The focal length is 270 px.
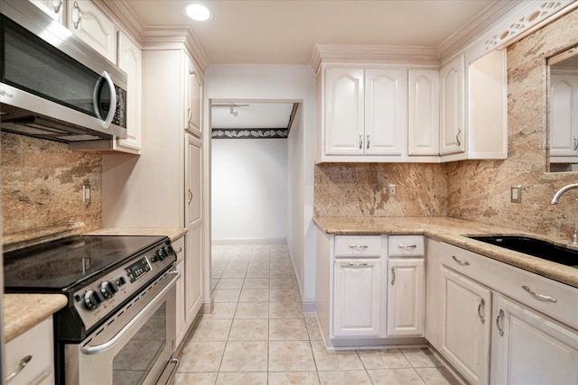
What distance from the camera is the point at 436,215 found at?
2.70 m

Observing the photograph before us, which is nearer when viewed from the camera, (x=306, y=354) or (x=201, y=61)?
(x=306, y=354)

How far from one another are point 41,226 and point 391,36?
2708 mm

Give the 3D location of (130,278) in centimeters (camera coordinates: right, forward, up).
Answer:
(-71, 123, -39)

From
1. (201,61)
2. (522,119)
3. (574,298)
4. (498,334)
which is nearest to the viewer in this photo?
(574,298)

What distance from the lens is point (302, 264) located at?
114 inches

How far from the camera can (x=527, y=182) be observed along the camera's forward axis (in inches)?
73.7

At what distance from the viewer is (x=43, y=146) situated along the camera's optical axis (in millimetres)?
1566

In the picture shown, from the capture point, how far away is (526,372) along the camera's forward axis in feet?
3.98

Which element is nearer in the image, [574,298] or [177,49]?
[574,298]

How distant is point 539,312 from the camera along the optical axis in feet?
3.79

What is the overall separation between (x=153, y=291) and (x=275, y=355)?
3.57ft

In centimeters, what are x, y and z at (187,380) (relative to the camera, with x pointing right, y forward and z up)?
(-66, 178, -122)

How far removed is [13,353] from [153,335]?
812mm

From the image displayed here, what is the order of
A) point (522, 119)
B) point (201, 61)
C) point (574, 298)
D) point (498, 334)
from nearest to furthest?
point (574, 298) → point (498, 334) → point (522, 119) → point (201, 61)

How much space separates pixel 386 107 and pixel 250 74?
132 centimetres

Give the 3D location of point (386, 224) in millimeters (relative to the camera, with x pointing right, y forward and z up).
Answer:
(807, 2264, -260)

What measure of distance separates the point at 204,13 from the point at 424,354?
2908 millimetres

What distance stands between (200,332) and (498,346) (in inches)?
82.2

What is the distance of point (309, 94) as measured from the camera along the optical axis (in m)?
2.72

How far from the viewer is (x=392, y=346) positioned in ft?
6.96

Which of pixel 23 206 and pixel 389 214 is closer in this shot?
pixel 23 206

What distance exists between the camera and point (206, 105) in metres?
2.66
